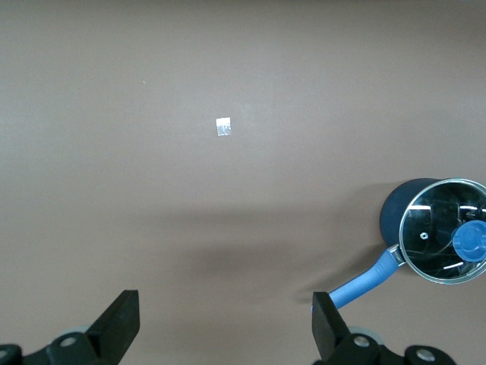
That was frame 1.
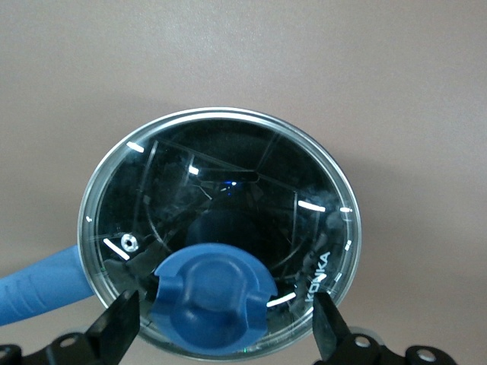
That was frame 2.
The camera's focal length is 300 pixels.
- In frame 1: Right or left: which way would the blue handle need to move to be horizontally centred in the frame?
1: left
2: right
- 1: left
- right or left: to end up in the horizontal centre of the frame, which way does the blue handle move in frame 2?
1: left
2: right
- 2: right
